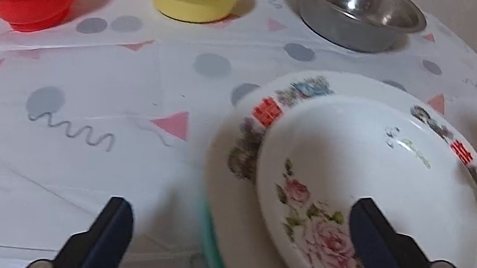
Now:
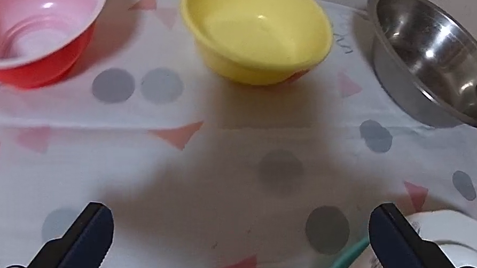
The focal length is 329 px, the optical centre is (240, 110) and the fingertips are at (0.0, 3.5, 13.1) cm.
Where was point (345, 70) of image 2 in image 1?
[274, 17]
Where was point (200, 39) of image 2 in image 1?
out of view
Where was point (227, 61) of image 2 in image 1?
out of view
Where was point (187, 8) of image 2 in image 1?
out of view
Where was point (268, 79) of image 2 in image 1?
[207, 18]
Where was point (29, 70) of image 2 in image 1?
[31, 5]
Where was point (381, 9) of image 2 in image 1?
out of view
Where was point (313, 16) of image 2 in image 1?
out of view
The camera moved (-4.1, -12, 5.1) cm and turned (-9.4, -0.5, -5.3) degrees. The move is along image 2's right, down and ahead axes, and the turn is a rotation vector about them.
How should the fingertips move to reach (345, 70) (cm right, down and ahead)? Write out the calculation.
In image 1: (274, 17)
Lens distortion: small
With the camera's turn undone = (274, 17) rotated by (9.4, 0.5, 5.3) degrees = (291, -41)
Shift in y = -41 − 70 = -111 px
Pixels from centre = -41 − 110 = -151 px
Depth = (focal length × move down − pixels from centre × move ahead) / shift = (329 × (-12) − (-151) × 5.1) / (-111) = (-3948 − (-770.1)) / (-111) = -3177.9 / (-111) = 28.6 cm
Right of the camera ≈ 9.5 cm
Down from the camera ≈ -3.6 cm
Offset = (right, down, depth) − fingertips = (9.5, -3.6, 28.6) − (0.0, 3.5, 13.1) = (9.5, -7.1, 15.5) cm
Between the fingers? no
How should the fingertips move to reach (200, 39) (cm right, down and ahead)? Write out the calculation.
In image 1: out of view, so can't triangulate
Depth ≈ 20.5 cm
Right of the camera = (x − centre x) × depth / focal length = (200 − 240) × 20.5 / 329 = -2.5 cm
Down from the camera = (y − centre y) × depth / focal length = (39 − 110) × 20.5 / 329 = -4.4 cm
Offset = (right, down, depth) − fingertips = (-2.5, -4.4, 20.5) − (0.0, 3.5, 13.1) = (-2.5, -7.9, 7.4) cm
Between the fingers? no
